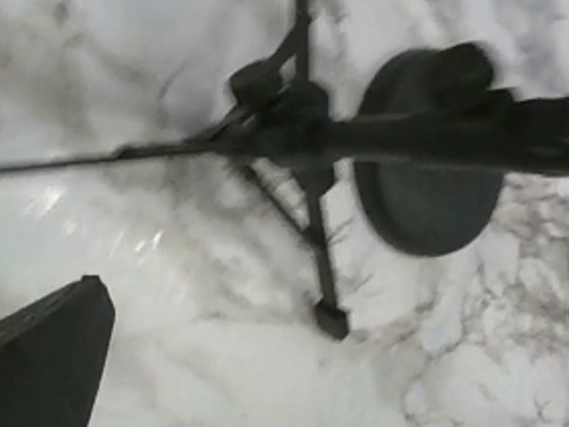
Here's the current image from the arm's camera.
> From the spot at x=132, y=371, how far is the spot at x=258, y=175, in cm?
Close to 10 cm.
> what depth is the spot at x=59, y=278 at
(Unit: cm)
It's roughly 30 cm from the lens.
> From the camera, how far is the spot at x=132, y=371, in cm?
It's 32 cm away.
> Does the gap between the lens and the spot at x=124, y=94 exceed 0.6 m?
no
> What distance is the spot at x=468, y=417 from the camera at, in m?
It's roughly 0.46 m from the lens.
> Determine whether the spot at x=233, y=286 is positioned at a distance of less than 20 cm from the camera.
no
